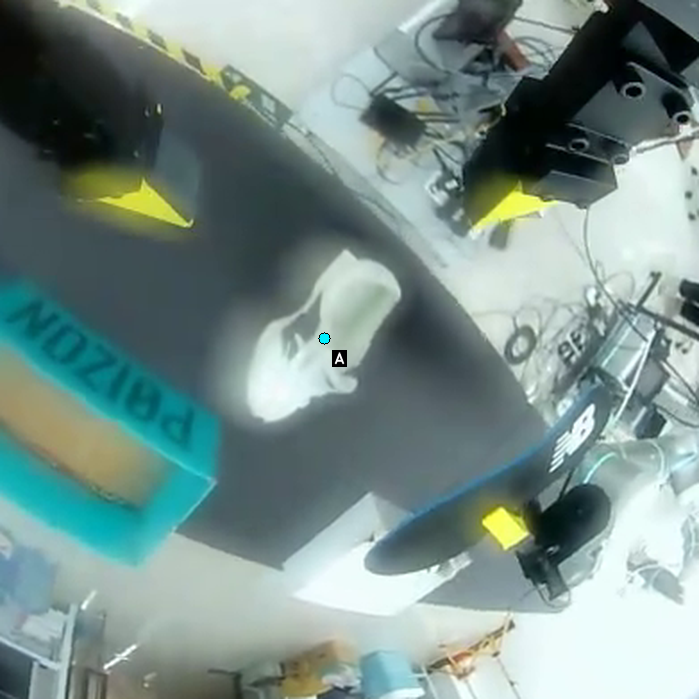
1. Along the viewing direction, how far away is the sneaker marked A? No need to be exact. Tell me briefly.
About 0.48 m.
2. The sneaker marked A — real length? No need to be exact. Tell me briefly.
Roughly 0.27 m at its longest.
